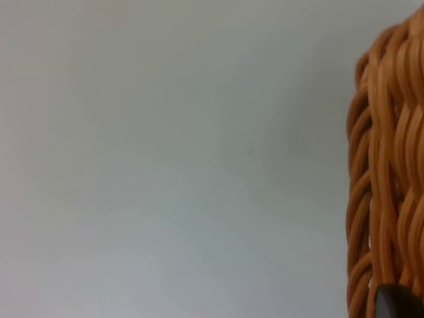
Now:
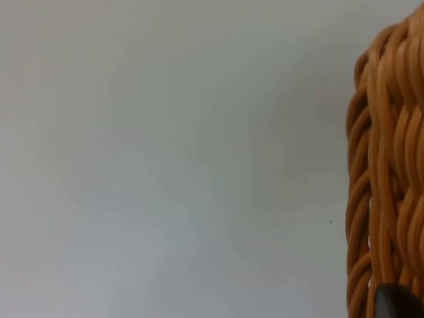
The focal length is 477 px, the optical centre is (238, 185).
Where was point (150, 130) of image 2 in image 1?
[112, 84]
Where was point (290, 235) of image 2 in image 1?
[269, 158]
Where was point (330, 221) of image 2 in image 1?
[306, 138]
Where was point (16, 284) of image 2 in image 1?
[22, 240]
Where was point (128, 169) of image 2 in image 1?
[100, 123]
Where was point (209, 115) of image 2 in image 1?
[166, 59]
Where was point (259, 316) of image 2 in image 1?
[254, 236]
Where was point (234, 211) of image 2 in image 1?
[210, 145]
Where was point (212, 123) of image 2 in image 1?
[171, 67]
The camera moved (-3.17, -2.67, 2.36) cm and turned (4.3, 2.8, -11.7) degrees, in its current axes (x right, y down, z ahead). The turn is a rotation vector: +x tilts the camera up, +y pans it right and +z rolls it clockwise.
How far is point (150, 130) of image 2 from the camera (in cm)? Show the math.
Same point in image 1: (112, 84)
Lens distortion: small
Corrected for the turn = (112, 84) rotated by (-4.3, -2.8, 11.7) degrees = (109, 94)
Disparity in x = 109 - 150 = -41 px
Pixels from centre = 109 - 238 = -129 px
Depth = (focal length * move right - pixels from centre * move ahead) / disparity = (477 * (-3.17) - (-129) * 2.36) / (-41) = (-1512.09 - (-304.44)) / (-41) = -1207.65 / (-41) = 29.5 cm
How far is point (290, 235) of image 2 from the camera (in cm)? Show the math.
Same point in image 1: (269, 158)
Lens distortion: small
Corrected for the turn = (269, 158) rotated by (-4.3, -2.8, 11.7) degrees = (247, 198)
Disparity in x = 247 - 290 = -43 px
Pixels from centre = 247 - 238 = 9 px
Depth = (focal length * move right - pixels from centre * move ahead) / disparity = (477 * (-3.17) - 9 * 2.36) / (-43) = (-1512.09 - 21.24) / (-43) = -1533.33 / (-43) = 35.7 cm
